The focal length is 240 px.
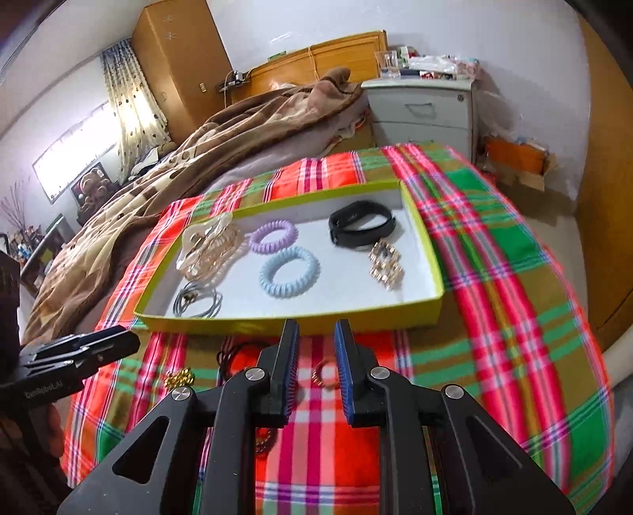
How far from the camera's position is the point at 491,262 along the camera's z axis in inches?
6.63

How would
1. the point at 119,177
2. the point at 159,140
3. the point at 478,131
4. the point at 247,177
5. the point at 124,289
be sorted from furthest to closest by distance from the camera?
1. the point at 159,140
2. the point at 119,177
3. the point at 478,131
4. the point at 247,177
5. the point at 124,289

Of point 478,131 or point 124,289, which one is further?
point 478,131

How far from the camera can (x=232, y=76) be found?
145.6cm

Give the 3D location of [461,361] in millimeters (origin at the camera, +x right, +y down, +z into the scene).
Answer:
(95, 62, 129)

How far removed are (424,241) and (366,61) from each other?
4.096ft

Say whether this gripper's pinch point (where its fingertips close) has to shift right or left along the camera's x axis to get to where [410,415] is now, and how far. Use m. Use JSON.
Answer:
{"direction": "right", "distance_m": 0.025}

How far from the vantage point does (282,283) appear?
0.216m

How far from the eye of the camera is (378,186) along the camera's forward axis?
0.238m

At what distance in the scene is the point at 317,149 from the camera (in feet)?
2.342

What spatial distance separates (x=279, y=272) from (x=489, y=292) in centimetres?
18.4

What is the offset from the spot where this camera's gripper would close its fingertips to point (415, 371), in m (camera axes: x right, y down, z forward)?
(0.063, 0.031, 0.007)

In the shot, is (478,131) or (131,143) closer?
(478,131)

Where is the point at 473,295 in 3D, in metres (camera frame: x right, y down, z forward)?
(0.121, 0.022, 0.156)

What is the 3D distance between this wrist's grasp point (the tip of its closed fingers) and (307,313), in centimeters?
5.8

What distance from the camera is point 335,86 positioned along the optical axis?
2.486ft

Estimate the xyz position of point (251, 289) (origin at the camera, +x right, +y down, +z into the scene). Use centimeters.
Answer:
(-5.9, 2.2, 22.0)

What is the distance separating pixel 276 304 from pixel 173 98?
2.263 m

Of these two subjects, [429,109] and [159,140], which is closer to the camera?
[429,109]

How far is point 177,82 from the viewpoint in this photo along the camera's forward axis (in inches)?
50.77

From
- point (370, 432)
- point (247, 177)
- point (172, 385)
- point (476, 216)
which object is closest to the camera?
point (370, 432)

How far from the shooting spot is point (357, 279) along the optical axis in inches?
7.76

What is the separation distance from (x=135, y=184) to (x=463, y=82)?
5.671 ft

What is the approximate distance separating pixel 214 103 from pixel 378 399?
2.246 metres

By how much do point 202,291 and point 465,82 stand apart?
0.894 metres

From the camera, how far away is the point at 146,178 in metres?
1.030

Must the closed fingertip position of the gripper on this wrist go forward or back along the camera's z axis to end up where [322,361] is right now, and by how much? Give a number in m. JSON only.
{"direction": "forward", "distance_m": 0.031}
